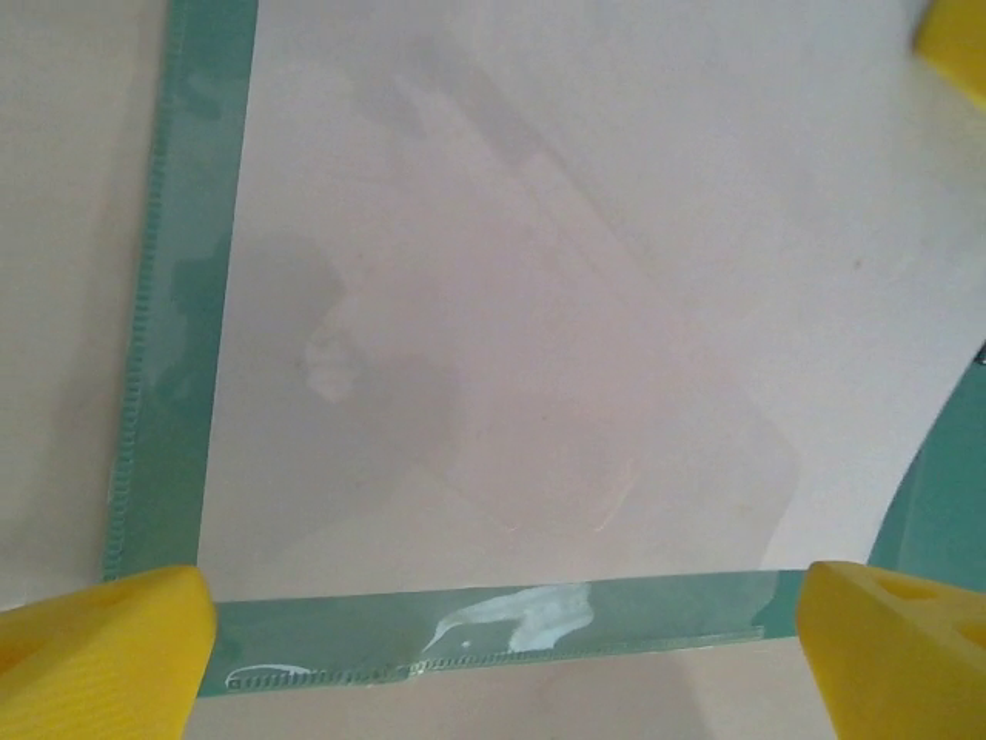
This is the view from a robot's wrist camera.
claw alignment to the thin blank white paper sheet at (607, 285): 0.028 m right, 0.022 m up
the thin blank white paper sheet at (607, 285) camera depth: 0.161 m
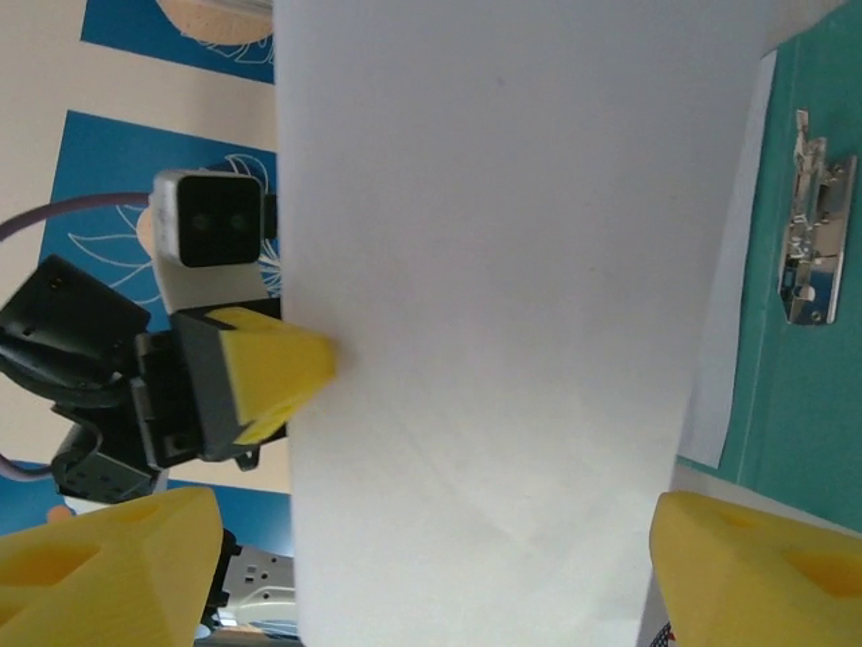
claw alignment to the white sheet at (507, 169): 0.023 m right, 0.040 m up
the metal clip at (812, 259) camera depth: 0.311 m
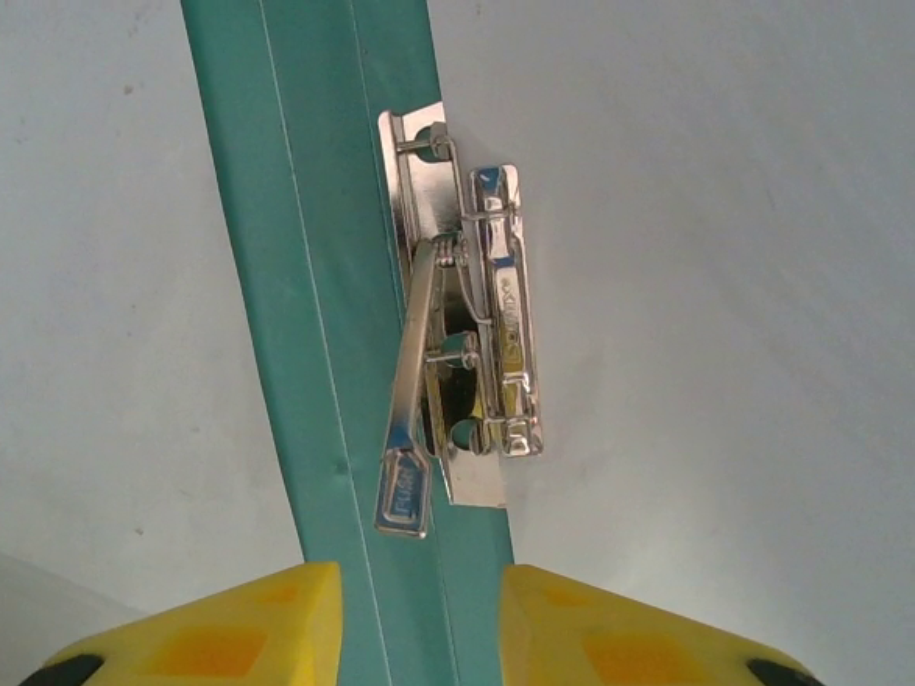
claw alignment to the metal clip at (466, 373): 0.011 m right, 0.005 m up
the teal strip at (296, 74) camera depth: 0.139 m
